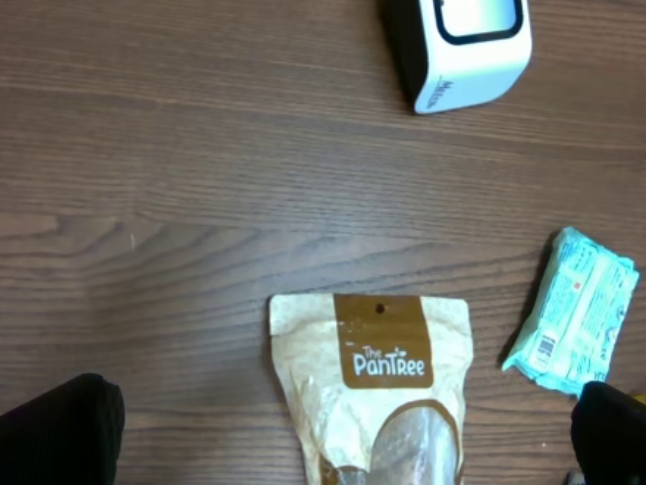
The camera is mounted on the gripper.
Measured horizontally, which side edge of the photo is a shorter distance from the white barcode scanner: right or left?
right
If a plan requires the mint-green packet near x=563, y=350 to be right of the gripper in the camera view, is that requirement met?
yes
Once the picture is rotated 180 degrees, which would have the smaller top-origin y pixel value, the white barcode scanner or the mint-green packet near x=563, y=350?
the mint-green packet
A list of the two items meant to run from right to left was accidentally written left to right. Which item heads that mistaken list, the tan snack pouch or the mint-green packet near x=563, y=350?
the tan snack pouch
Which side of the image, right or left, is farther from the white barcode scanner?
left
